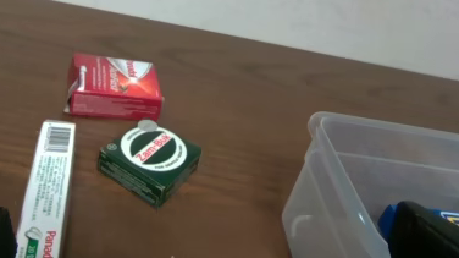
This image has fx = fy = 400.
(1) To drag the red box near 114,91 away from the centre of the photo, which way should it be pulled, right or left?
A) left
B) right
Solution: A) left
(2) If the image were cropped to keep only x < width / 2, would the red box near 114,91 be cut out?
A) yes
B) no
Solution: B) no
